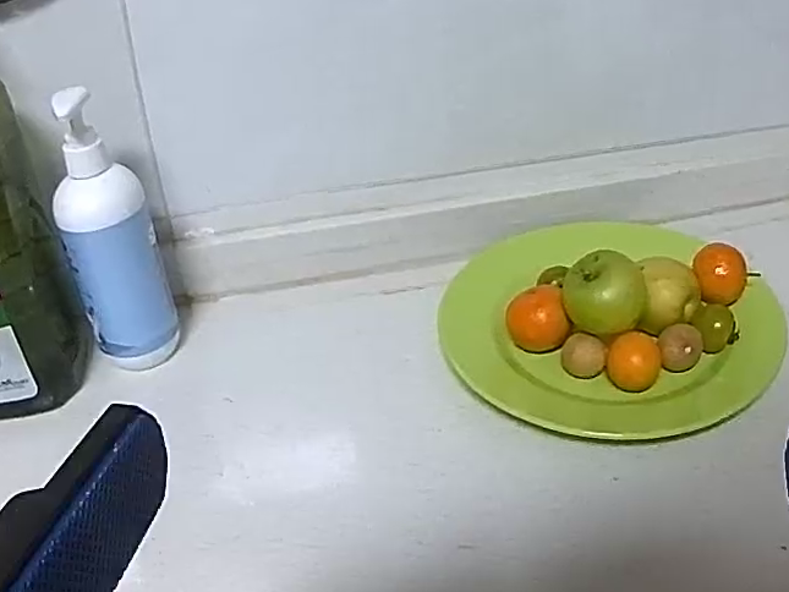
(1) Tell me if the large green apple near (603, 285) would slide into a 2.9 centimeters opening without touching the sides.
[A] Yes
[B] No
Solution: B
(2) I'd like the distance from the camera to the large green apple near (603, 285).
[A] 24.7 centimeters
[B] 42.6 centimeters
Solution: B
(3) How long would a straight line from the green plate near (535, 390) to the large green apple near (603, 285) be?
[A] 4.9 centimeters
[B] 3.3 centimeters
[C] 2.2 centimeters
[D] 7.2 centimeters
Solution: D
